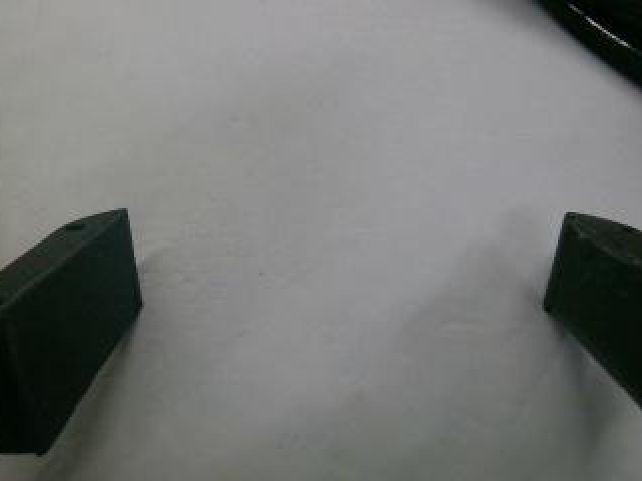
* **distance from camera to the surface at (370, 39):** 0.133 metres
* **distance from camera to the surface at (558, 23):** 0.140 metres
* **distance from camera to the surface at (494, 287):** 0.101 metres
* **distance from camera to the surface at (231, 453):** 0.084 metres
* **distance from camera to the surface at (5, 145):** 0.112 metres
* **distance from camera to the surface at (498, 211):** 0.109 metres
